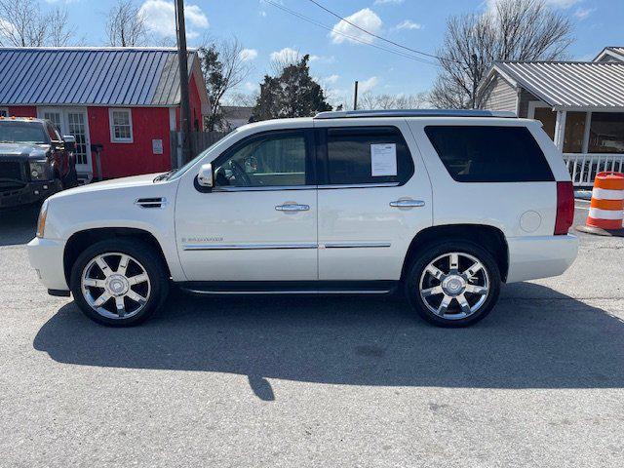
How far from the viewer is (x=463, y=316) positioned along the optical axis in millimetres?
4402

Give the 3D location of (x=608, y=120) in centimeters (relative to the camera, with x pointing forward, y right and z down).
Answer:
(1878, 1161, -444)

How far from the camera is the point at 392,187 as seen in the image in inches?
166

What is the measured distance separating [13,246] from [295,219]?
584cm

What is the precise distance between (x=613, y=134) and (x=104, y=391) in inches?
834

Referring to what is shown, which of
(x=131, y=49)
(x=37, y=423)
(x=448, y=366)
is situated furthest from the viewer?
(x=131, y=49)

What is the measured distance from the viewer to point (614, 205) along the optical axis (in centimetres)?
839

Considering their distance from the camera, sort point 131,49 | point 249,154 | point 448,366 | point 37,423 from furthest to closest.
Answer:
1. point 131,49
2. point 249,154
3. point 448,366
4. point 37,423

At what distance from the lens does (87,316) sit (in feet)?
14.5

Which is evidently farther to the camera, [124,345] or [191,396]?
[124,345]

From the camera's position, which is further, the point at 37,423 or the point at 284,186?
the point at 284,186

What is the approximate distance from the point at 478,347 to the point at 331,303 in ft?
5.22

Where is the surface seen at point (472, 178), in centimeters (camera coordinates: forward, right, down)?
(428, 143, -49)

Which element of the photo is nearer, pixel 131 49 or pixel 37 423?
pixel 37 423

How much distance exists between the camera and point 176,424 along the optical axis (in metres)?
2.94

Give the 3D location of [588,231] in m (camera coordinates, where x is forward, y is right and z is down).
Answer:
(8.59, 4.94, -0.04)

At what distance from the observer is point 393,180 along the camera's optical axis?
4.23 m

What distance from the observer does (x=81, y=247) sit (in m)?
4.55

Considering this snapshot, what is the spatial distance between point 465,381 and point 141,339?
106 inches

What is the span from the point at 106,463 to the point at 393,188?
2.93 meters

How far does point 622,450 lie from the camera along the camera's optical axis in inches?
105

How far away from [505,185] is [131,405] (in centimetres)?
348

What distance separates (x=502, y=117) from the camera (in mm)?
4414
